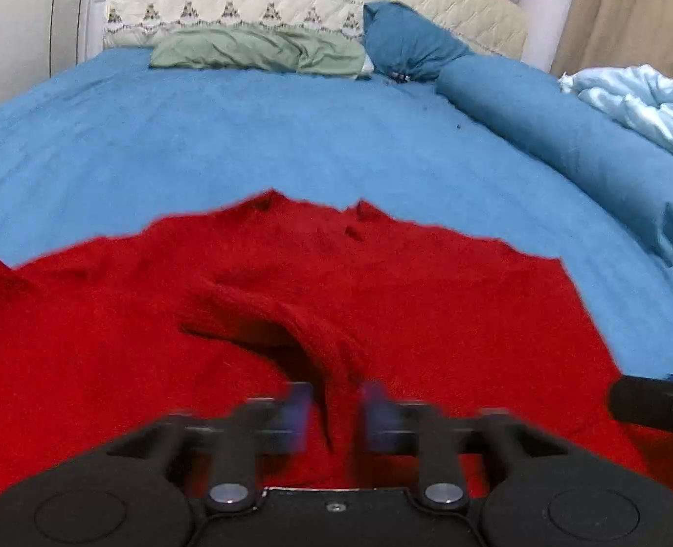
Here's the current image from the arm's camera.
From where this photo was taken, how far away is the spot at pixel (x=408, y=311)?
A) 21 centimetres B) 136 centimetres C) 72 centimetres D) 39 centimetres
A
From the camera, how far is the spot at pixel (x=624, y=280)?
A) 136 centimetres B) 271 centimetres C) 34 centimetres D) 68 centimetres
C
What distance is the spot at pixel (x=221, y=248) from the camera at?
A) 87 centimetres B) 44 centimetres C) 22 centimetres D) 171 centimetres
C
What depth does the camera see the spot at pixel (x=579, y=251) at?
A) 36 centimetres B) 51 centimetres C) 72 centimetres
A
Along the viewing direction, how far away is the spot at pixel (x=84, y=124)?
A) 38 centimetres B) 18 centimetres C) 9 centimetres D) 81 centimetres
A
